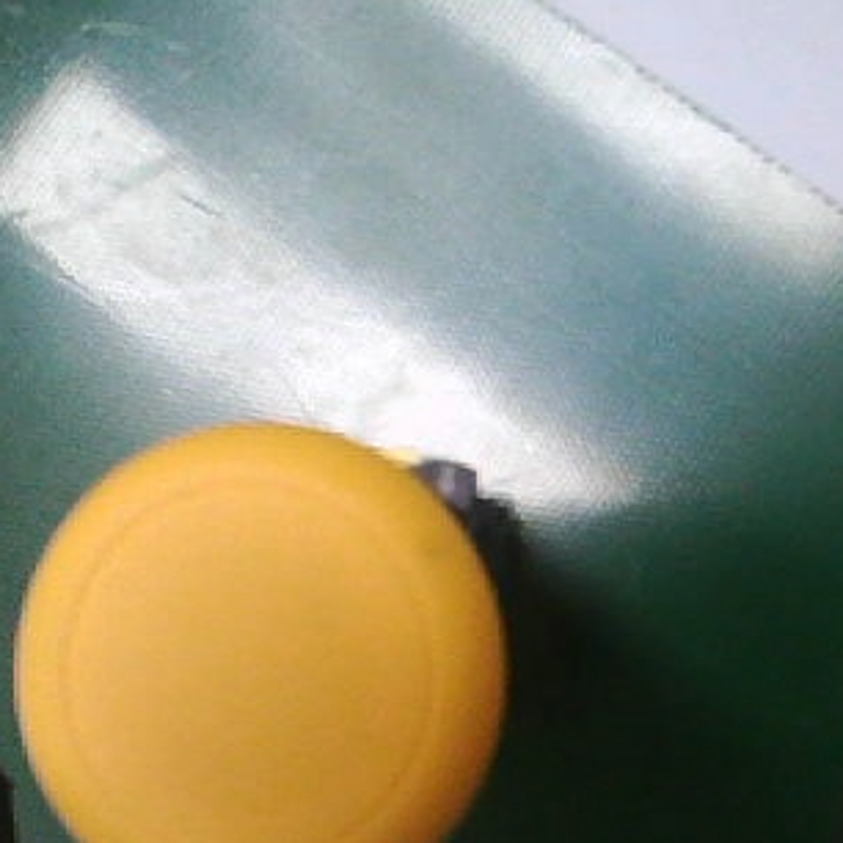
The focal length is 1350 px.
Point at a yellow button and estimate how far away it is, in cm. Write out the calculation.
Pixel: (263, 670)
Endpoints: (15, 674), (508, 674)
Size in the image = 508 − 15 = 493 px
Actual size ≈ 4.0 cm
Depth = focal length × actual size ÷ size in the image = 1350 × 4.0 ÷ 493 = 11.0 cm
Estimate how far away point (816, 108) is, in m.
0.247
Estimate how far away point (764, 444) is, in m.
0.172
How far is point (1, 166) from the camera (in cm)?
18.5
